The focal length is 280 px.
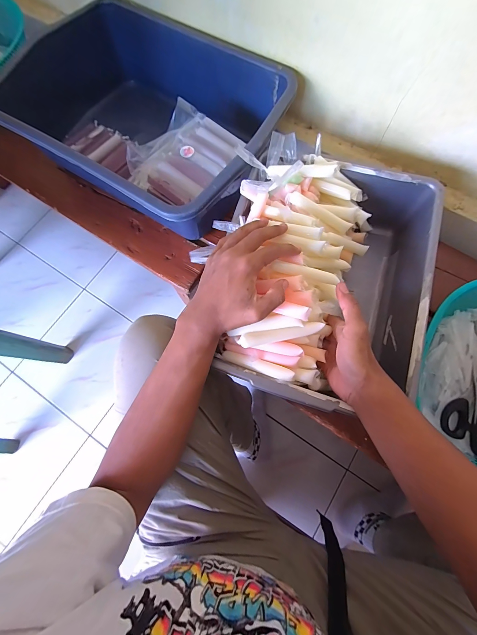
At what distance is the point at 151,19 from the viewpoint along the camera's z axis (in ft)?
1.81

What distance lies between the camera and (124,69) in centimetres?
64.1

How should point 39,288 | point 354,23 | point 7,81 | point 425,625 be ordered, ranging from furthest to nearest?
point 39,288 → point 7,81 → point 354,23 → point 425,625

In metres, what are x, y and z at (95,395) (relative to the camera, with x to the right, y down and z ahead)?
(-0.400, 0.216, 0.784)

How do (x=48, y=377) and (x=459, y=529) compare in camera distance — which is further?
(x=48, y=377)

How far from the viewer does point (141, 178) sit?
494 millimetres

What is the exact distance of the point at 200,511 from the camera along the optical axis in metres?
0.41

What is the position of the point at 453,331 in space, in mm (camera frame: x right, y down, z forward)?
(347, 22, 443)

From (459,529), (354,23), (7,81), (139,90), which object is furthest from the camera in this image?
(139,90)

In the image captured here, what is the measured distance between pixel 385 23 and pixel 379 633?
820mm

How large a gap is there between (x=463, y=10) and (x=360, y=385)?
0.49m

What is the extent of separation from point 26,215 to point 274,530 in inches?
45.54

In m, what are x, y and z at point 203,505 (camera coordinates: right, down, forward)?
(-0.051, 0.275, 0.411)

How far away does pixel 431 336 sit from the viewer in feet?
1.34

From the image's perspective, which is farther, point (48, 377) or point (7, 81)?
point (48, 377)

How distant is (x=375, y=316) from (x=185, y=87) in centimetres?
66.5

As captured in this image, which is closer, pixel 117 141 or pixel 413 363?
pixel 413 363

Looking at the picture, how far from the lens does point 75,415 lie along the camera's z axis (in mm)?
770

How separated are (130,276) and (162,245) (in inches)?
14.64

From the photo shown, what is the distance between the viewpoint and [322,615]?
1.196 feet

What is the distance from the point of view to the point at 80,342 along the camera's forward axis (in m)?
0.83

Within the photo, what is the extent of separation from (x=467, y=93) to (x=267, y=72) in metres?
0.33

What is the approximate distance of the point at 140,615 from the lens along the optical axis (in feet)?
0.70
